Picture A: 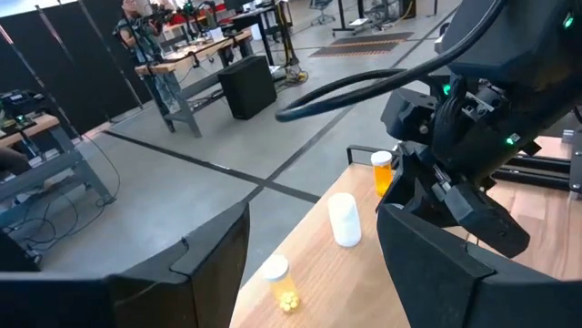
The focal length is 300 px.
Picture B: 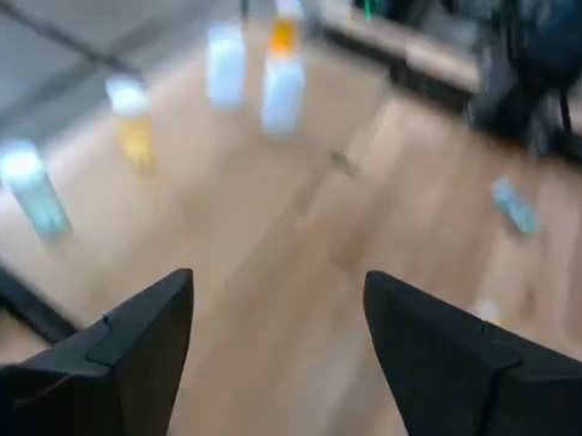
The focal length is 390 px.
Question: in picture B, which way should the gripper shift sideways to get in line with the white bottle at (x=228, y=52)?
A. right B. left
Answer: B.

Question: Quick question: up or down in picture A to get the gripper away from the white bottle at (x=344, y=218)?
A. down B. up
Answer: B.

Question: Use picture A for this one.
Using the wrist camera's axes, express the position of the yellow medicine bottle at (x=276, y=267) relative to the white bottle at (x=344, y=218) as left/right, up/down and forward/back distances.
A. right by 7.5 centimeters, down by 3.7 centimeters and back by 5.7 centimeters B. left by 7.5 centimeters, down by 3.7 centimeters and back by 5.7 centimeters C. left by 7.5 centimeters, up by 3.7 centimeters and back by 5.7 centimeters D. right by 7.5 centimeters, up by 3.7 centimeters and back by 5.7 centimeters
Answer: B.

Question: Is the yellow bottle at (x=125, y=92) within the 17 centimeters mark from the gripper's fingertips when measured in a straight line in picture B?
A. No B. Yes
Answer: A.

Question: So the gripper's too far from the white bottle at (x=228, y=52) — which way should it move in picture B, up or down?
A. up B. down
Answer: A.

